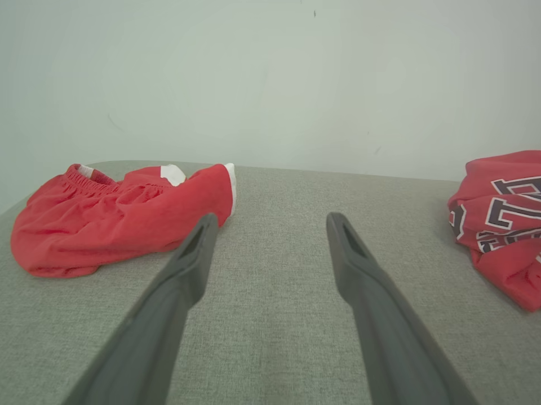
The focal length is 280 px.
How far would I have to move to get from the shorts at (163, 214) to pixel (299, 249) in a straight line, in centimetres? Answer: approx. 13.4 cm
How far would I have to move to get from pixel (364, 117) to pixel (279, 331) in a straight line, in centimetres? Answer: approx. 52.9 cm
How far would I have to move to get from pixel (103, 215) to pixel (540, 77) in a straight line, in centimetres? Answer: approx. 84.9 cm
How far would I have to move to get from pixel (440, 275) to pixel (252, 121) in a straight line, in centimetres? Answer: approx. 46.9 cm
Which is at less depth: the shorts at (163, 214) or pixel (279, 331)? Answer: pixel (279, 331)
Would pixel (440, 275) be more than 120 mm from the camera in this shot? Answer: yes
